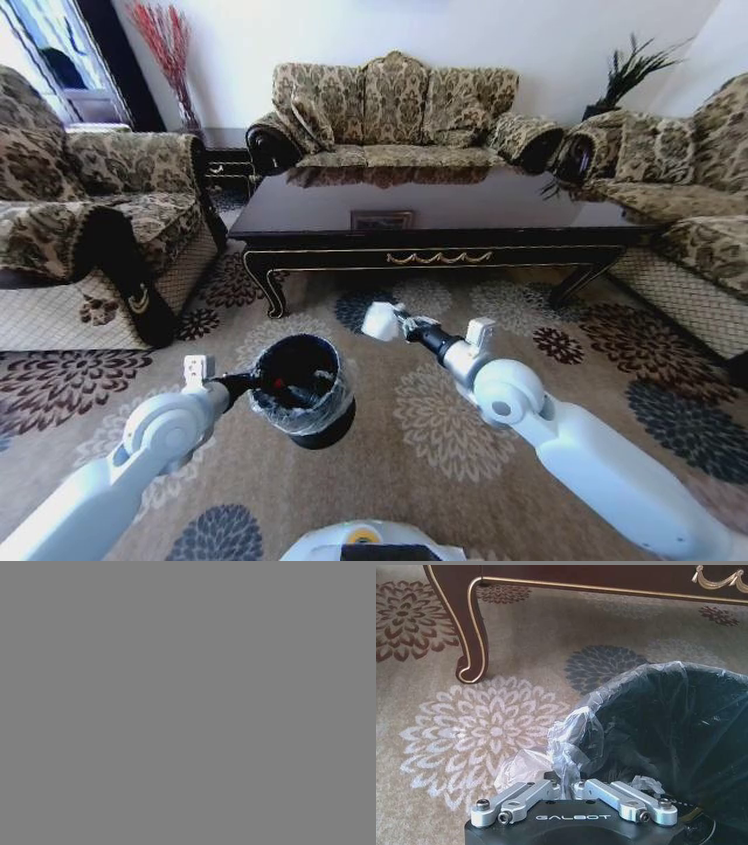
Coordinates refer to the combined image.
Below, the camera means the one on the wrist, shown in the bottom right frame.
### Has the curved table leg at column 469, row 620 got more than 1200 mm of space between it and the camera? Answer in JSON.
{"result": false}

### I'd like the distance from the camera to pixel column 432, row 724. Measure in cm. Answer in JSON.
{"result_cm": 68.5}

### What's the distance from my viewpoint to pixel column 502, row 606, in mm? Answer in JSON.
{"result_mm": 1174}

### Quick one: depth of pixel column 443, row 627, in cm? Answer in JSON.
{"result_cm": 99.4}

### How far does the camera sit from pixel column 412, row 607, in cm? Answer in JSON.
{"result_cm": 105.7}

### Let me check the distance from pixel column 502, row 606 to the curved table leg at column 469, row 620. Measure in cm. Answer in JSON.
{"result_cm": 54.6}

